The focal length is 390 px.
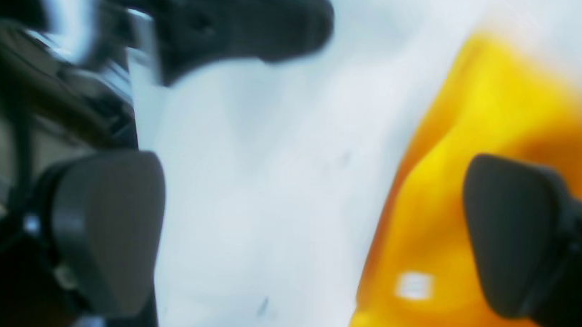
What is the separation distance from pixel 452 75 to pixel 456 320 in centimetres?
16.6

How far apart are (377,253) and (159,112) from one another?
272 millimetres

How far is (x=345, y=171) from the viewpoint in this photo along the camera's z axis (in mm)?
284

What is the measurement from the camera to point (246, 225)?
30.6 centimetres

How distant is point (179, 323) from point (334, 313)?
0.130m

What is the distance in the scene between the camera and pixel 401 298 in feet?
0.719

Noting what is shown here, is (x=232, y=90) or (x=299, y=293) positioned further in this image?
(x=232, y=90)

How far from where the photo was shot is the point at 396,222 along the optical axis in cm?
24.1

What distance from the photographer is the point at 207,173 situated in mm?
346

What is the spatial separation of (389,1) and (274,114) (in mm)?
134

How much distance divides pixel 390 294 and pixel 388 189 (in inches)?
2.86

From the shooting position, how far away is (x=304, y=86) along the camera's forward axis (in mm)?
337

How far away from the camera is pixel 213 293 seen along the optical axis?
0.964 ft

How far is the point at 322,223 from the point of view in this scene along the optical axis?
276 millimetres

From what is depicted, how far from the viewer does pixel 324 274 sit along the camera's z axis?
0.258 meters

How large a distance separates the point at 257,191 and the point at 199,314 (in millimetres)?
104

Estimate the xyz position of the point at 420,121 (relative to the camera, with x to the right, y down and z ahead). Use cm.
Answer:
(9.1, -2.9, 27.3)

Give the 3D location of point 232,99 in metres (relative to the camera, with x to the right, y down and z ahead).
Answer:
(-0.053, -0.058, 0.369)

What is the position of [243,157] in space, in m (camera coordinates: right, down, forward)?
(-0.040, -0.004, 0.334)

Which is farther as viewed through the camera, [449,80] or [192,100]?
[192,100]

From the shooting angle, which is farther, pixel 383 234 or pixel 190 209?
pixel 190 209
